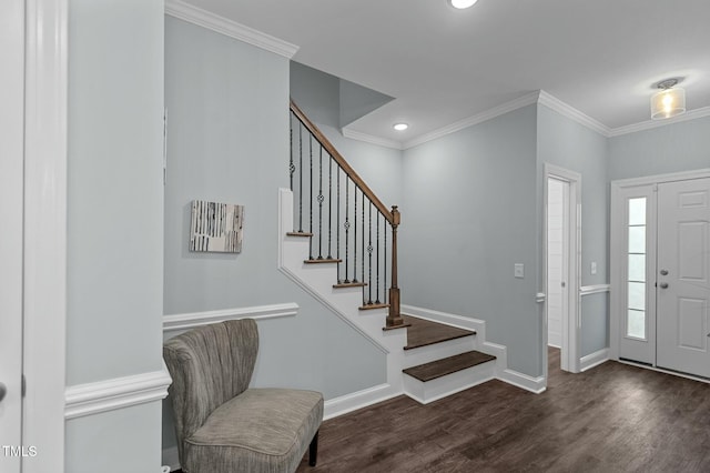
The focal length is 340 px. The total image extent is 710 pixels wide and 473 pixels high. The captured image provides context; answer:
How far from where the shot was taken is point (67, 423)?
102 cm

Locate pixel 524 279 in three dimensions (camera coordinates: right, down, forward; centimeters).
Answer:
(161, 41, 318)

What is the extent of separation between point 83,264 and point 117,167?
0.33 metres

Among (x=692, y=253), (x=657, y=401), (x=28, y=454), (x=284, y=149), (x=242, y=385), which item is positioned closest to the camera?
(x=28, y=454)

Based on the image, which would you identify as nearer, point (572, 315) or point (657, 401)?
point (657, 401)

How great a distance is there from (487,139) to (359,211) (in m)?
1.69

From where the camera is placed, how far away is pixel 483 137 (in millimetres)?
3598

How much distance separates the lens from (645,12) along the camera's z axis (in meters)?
2.02

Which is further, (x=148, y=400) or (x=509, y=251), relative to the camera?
(x=509, y=251)

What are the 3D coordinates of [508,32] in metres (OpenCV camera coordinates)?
(1.03, -1.36, 2.24)

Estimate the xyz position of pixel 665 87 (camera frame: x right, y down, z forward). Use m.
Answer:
(2.73, -1.31, 2.95)

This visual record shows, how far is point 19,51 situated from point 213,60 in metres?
1.30

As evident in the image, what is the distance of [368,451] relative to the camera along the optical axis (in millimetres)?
2186

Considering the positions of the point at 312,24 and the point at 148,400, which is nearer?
the point at 148,400

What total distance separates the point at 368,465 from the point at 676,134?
4475mm

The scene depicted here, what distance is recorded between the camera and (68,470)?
3.38ft

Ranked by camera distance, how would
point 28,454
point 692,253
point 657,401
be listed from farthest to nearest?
point 692,253 → point 657,401 → point 28,454

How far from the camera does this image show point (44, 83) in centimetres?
98

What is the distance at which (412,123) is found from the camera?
3.92 meters

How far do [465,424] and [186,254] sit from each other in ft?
7.63

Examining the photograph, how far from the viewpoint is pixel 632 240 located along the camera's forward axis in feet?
13.0

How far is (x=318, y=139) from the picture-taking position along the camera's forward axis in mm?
2574

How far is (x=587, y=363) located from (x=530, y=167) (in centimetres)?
238
